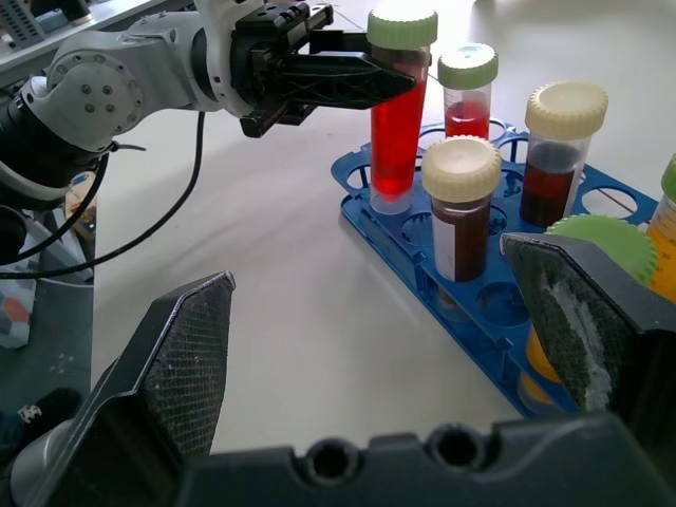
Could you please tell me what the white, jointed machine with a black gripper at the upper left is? A robot arm
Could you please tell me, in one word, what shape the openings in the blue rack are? Round
Find the distance between the red tube at (396, 116) and the camera. [inches] Leave out the unit. 9.0
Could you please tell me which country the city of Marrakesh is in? Morocco
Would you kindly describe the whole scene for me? A white robot arm with a black gripper is at a capped tube of red liquid by a blue rack on a pale tabletop. The rack area also has other capped tubes holding red, dark brown and orange contents. The dark jaws of another gripper frame the view in the foreground.
